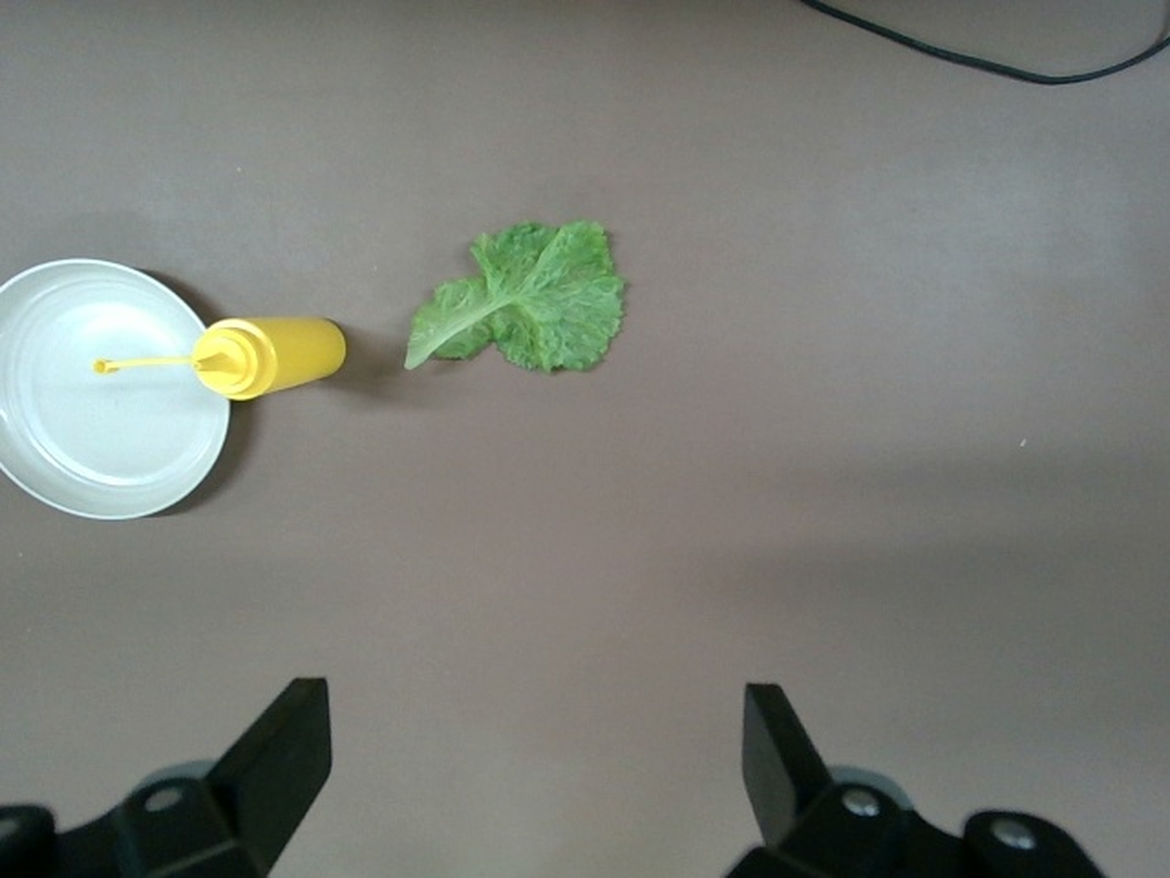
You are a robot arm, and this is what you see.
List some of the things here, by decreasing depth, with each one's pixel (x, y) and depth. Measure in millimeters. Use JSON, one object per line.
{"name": "white plate", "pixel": [127, 443], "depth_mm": 556}
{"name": "green lettuce leaf", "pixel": [549, 299], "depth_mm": 525}
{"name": "yellow squeeze bottle", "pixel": [240, 359], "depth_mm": 401}

